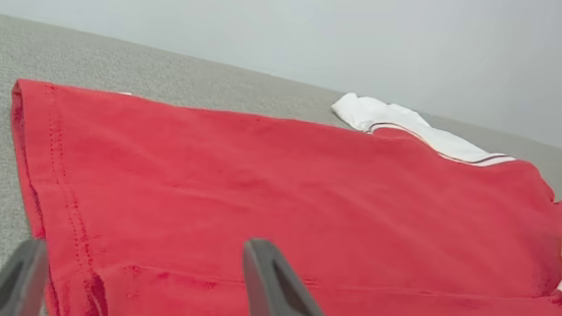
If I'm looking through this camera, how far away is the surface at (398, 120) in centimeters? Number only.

43

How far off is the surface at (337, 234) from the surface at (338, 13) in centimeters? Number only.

39

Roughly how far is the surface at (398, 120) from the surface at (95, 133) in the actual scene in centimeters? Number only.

27

